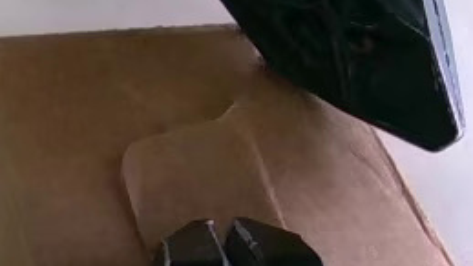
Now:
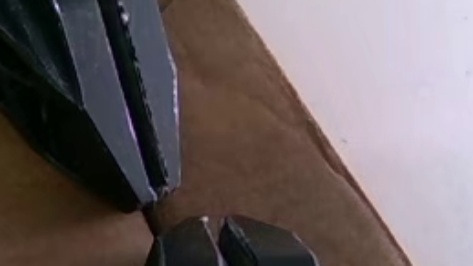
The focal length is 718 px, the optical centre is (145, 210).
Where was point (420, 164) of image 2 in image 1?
[470, 222]
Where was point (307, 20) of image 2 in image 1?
hidden
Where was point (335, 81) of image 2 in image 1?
hidden
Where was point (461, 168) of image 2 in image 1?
out of view
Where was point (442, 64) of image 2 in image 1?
out of view
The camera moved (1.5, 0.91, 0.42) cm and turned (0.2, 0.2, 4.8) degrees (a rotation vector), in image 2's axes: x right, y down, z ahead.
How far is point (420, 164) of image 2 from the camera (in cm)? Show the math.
Match in image 1: (470, 222)
Lens distortion: small
Corrected for the turn = (470, 222) rotated by (-0.2, -0.2, -4.8) degrees = (467, 197)
Shift in x = 467 - 420 = 47 px
Pixels from centre = 467 - 145 = 322 px
Depth = (focal length * move right - pixels from centre * move ahead) / shift = (718 * 1.5 - 322 * 0.42) / 47 = (1077 - 135.24) / 47 = 941.76 / 47 = 20.0 cm
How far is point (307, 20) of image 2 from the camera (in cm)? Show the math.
Match in image 1: hidden, so can't triangulate
Depth ≈ 21.4 cm
